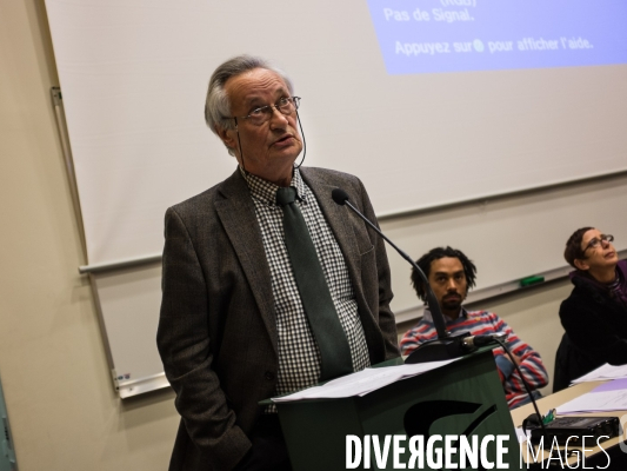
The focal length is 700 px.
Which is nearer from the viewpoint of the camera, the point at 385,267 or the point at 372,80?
the point at 385,267

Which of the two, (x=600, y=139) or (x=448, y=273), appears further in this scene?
(x=600, y=139)

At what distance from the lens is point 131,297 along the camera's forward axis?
2778 mm

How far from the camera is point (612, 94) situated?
14.0 ft

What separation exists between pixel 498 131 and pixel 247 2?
1515mm

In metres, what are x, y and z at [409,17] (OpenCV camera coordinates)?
(0.50, -1.13, 3.62)

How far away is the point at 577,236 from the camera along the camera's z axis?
3472 mm

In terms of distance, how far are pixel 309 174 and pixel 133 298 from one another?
1.29 m

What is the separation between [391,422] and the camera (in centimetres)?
112

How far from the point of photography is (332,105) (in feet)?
10.9

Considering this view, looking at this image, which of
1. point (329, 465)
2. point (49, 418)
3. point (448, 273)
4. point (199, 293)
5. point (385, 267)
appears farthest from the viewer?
point (448, 273)

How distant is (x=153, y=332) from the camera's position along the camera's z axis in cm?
279

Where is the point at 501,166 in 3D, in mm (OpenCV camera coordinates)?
(1009, -369, 3770)

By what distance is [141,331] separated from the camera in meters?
2.78

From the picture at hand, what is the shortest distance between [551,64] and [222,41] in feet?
6.65

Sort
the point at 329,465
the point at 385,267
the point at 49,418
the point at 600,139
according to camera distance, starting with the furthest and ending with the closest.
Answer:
the point at 600,139
the point at 49,418
the point at 385,267
the point at 329,465

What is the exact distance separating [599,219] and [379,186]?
1.56 metres

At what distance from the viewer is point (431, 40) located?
367cm

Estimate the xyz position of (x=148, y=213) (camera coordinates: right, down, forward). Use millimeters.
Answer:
(-667, -88, 2819)

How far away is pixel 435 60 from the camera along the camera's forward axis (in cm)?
367

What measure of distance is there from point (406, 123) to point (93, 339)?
5.99 feet

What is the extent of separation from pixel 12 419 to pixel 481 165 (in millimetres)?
2534

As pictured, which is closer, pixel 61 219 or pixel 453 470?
pixel 453 470
